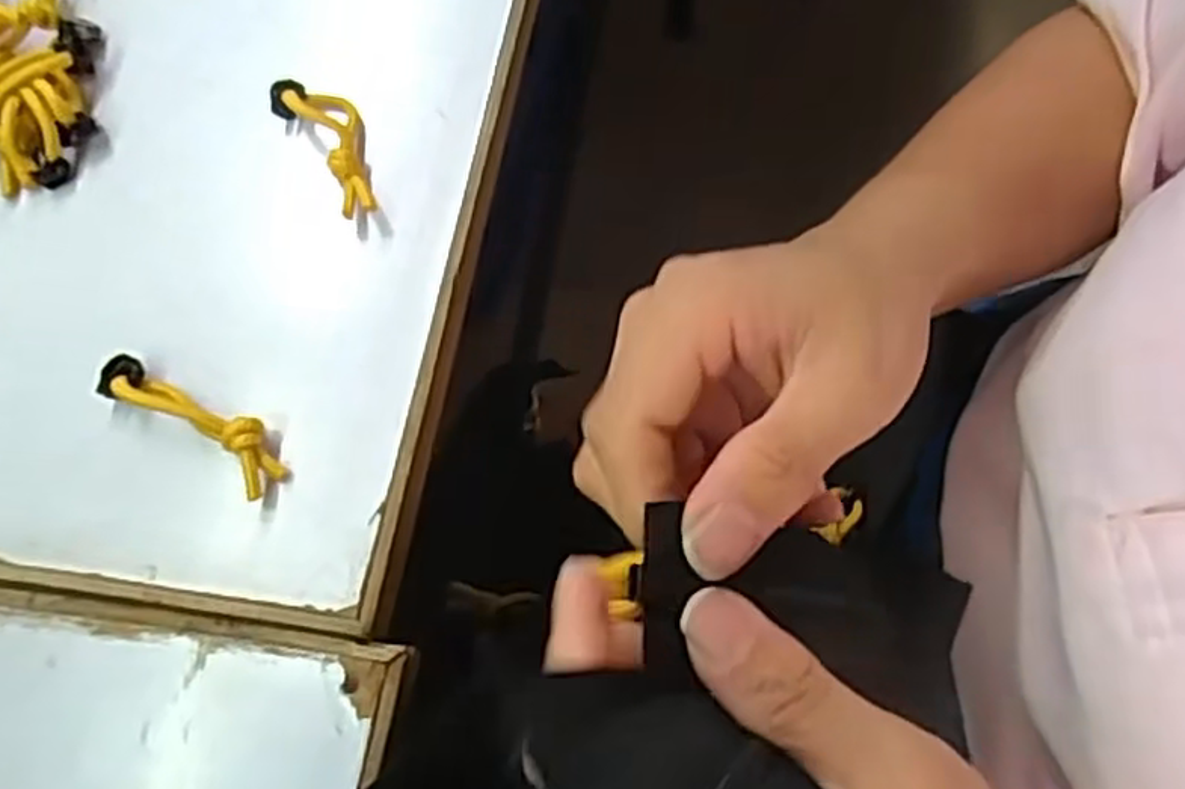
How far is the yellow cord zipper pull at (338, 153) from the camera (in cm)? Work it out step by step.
Endpoints: (286, 78), (378, 213)
Actual span ≈ 5.4 cm
Apparent span = √((378 − 286)² + (213 − 78)²) = 163 px
Focal length ≈ 950 px
Distance from the camera = focal length × actual span ÷ apparent span = 950 × 5.4 ÷ 163 = 31.5 cm
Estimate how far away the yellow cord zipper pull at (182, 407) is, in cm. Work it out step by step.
Endpoints: (111, 358), (287, 482)
Actual span ≈ 6.2 cm
Apparent span = √((287 − 111)² + (482 − 358)²) = 215 px
Distance from the camera = focal length × actual span ÷ apparent span = 950 × 6.2 ÷ 215 = 27.4 cm
